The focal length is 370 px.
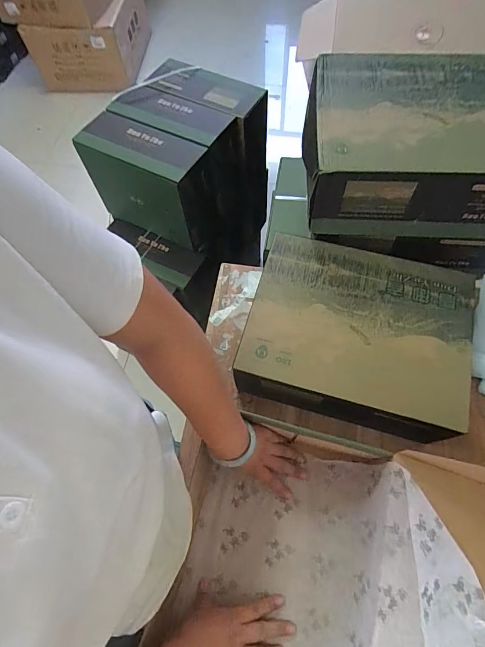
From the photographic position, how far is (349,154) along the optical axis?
49.9 centimetres

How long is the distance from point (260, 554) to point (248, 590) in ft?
0.156

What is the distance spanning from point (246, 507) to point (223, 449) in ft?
0.515

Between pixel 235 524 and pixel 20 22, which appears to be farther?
pixel 20 22

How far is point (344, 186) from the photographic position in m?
0.511

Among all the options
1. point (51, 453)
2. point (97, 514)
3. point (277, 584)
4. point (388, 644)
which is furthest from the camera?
point (277, 584)

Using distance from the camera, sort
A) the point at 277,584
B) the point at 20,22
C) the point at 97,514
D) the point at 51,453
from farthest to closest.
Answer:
the point at 20,22
the point at 277,584
the point at 97,514
the point at 51,453

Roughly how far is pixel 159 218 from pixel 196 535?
774 mm

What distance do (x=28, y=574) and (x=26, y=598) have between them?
0.45 inches

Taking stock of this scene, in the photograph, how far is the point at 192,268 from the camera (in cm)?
110.0

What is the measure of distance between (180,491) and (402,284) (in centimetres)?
43.9

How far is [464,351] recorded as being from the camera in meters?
0.523

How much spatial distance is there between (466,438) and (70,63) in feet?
8.587

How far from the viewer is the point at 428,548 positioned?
1.374ft

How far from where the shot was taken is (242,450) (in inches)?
18.82

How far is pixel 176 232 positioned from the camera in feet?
3.392

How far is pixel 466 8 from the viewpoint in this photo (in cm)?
76.8

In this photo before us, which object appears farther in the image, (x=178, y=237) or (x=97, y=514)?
(x=178, y=237)

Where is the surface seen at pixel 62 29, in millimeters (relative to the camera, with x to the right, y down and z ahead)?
(-952, -1555, 1944)

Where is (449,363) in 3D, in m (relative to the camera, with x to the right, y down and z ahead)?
(0.281, 0.055, 0.499)

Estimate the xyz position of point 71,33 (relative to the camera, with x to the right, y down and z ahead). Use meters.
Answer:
(-0.917, -1.552, 1.968)

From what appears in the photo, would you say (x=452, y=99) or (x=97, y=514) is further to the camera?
(x=452, y=99)

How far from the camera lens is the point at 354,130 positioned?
1.682ft
